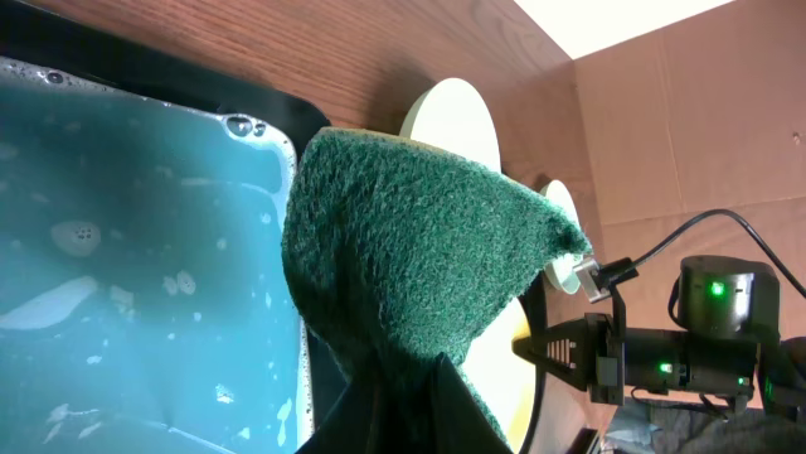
To fit around the green sponge, the fingers should spread 5 cm.
The z-distance from the camera to the green sponge is 9 cm.
